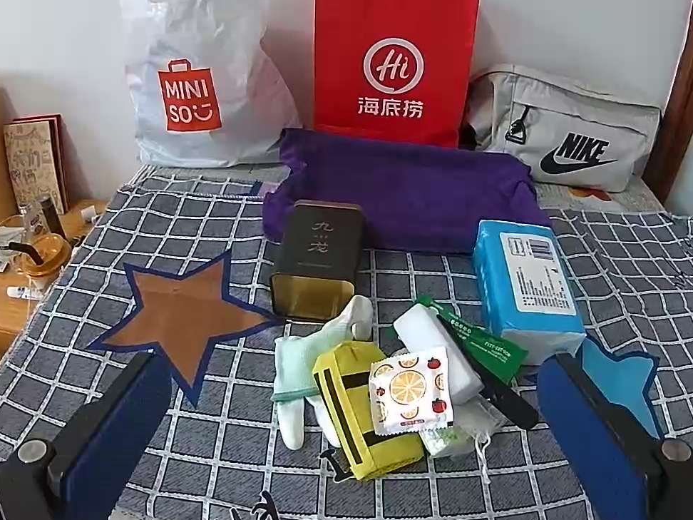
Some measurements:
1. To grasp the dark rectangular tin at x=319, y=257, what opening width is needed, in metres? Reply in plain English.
The estimated width of the dark rectangular tin at x=319, y=257 is 0.077 m.
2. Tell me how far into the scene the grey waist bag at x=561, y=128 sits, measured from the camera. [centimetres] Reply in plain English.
From the viewpoint of this photo, the grey waist bag at x=561, y=128 is 62.6 cm away.
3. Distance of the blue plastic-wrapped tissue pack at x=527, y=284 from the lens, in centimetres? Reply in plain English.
From where the picture was taken, the blue plastic-wrapped tissue pack at x=527, y=284 is about 40.4 cm away.
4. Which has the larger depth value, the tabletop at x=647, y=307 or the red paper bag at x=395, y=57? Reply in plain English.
Measured from the camera, the farther of the tabletop at x=647, y=307 and the red paper bag at x=395, y=57 is the red paper bag.
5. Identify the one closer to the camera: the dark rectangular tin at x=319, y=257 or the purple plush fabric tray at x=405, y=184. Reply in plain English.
In the depth comparison of the dark rectangular tin at x=319, y=257 and the purple plush fabric tray at x=405, y=184, the closer one is the dark rectangular tin.
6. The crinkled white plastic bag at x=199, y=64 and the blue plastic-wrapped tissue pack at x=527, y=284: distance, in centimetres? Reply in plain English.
The estimated distance from the blue plastic-wrapped tissue pack at x=527, y=284 to the crinkled white plastic bag at x=199, y=64 is 46.4 cm.
